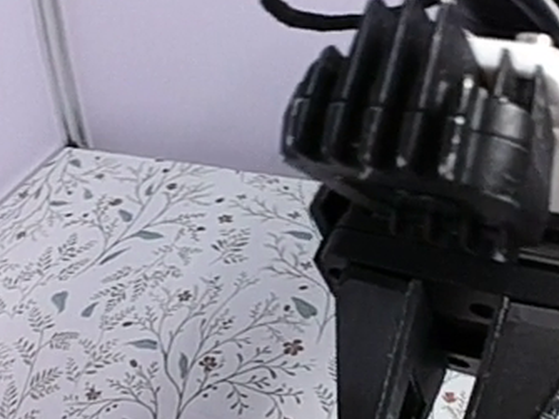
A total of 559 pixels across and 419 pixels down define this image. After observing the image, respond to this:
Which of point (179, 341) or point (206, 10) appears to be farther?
point (206, 10)

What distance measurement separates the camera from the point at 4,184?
2.418ft

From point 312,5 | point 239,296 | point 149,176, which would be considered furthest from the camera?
point 149,176

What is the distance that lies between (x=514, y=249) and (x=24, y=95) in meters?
0.776

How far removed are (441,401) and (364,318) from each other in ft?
1.101

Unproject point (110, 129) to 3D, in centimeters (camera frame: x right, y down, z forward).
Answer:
(-26.0, -11.9, 84.3)

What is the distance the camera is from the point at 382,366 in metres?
0.129

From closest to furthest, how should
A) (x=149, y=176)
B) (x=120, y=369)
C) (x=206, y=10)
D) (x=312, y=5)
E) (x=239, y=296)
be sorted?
(x=120, y=369), (x=239, y=296), (x=312, y=5), (x=206, y=10), (x=149, y=176)

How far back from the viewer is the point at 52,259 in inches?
23.90

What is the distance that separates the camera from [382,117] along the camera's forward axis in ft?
0.221

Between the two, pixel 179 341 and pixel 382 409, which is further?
pixel 179 341

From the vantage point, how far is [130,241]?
627 mm

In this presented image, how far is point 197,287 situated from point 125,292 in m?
0.074

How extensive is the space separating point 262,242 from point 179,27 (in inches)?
12.14

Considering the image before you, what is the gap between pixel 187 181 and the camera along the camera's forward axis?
0.722 m

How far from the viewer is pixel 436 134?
66mm

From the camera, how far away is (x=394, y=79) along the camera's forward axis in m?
0.068

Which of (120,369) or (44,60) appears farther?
(44,60)

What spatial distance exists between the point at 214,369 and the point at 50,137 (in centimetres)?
51.7

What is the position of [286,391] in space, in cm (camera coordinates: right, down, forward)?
(0.3, 14.9, 45.2)

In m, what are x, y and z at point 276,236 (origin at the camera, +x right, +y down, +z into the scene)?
(-0.004, 0.029, 0.621)

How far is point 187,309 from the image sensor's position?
537 mm

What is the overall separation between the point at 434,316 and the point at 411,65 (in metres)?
0.091
